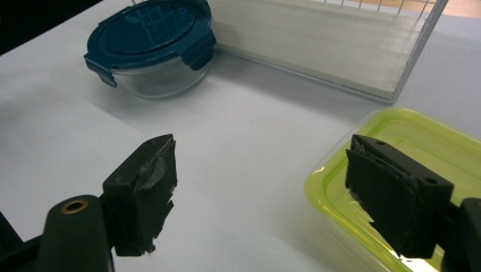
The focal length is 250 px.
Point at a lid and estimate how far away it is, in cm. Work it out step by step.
Location: (159, 31)
Opposite edges: (88, 52), (210, 27)
Size in the image = √((210 − 88)² + (52 − 27)²) = 125 px
Actual size ≈ 13.8 cm
Distance = focal length × actual size / size in the image = 250 × 13.8 / 125 = 27.6 cm
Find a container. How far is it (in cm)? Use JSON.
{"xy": [445, 150], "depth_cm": 19.1}
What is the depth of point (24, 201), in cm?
24.0
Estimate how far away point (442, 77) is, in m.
0.266
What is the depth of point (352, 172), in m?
0.095
